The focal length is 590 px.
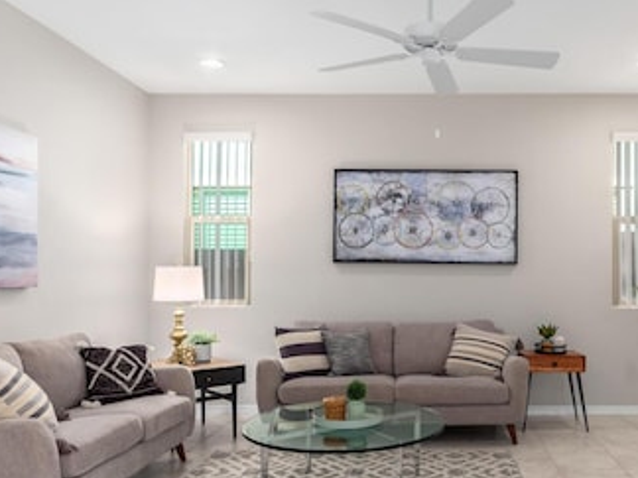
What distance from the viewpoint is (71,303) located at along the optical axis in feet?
15.8

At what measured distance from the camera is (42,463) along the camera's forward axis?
2887mm

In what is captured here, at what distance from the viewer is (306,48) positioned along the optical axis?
457 centimetres

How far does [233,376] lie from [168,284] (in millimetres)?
919

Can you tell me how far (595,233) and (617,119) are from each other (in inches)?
43.0

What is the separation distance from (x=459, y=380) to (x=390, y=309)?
120cm

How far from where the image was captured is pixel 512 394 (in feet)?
14.0

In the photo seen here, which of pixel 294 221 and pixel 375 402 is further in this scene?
pixel 294 221

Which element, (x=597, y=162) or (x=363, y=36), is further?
(x=597, y=162)

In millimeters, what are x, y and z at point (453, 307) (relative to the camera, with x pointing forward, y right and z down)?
(5328, 1263, 642)

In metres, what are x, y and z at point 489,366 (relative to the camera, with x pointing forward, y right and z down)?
(4.55, 1.38, 1.03)

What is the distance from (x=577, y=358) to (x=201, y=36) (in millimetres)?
3799

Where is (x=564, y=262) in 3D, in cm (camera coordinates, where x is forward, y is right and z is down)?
(516, 228, 22)

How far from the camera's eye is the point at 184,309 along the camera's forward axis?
18.7ft

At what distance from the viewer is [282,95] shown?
19.1 feet

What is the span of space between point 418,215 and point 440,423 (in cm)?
246

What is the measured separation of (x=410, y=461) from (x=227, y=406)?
2.38 meters

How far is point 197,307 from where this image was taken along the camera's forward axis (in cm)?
581

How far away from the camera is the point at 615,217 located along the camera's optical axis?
16.8ft

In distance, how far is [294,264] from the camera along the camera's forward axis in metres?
5.67

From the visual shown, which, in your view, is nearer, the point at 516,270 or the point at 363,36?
the point at 363,36
